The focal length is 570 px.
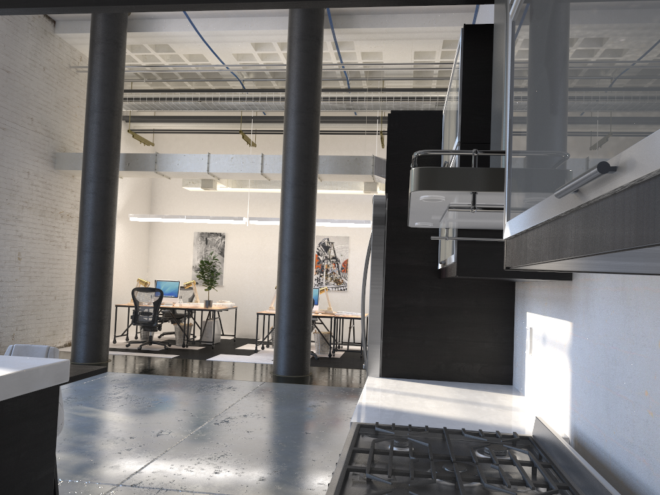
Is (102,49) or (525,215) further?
(102,49)

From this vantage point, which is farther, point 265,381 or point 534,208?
point 265,381

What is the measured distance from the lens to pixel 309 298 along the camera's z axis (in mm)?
8106

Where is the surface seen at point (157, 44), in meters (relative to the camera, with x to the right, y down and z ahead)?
(-2.91, -3.58, 9.63)

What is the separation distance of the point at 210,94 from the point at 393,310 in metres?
9.42

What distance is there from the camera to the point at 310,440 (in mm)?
4790

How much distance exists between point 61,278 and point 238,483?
7.35 metres

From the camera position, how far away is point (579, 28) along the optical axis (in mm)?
556

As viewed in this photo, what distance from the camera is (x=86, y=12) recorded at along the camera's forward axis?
75.1 inches

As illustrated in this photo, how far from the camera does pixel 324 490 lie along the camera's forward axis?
3651 mm

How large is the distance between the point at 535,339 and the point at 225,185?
946 cm

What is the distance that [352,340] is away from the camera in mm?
12364

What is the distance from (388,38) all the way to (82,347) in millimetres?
6629

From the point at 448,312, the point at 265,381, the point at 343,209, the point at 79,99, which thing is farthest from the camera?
the point at 343,209

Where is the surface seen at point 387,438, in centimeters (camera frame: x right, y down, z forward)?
(16, 52, 163)

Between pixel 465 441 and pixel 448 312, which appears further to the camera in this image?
pixel 448 312

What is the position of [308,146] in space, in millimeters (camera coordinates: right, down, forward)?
(-306, -1557, 8112)

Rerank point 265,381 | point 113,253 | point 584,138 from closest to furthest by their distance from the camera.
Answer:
1. point 584,138
2. point 265,381
3. point 113,253

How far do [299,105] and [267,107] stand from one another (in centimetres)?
298

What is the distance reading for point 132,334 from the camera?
1243cm

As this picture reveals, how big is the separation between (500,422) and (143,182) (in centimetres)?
1197

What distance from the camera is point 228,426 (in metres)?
5.14

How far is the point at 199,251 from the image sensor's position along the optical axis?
42.2ft
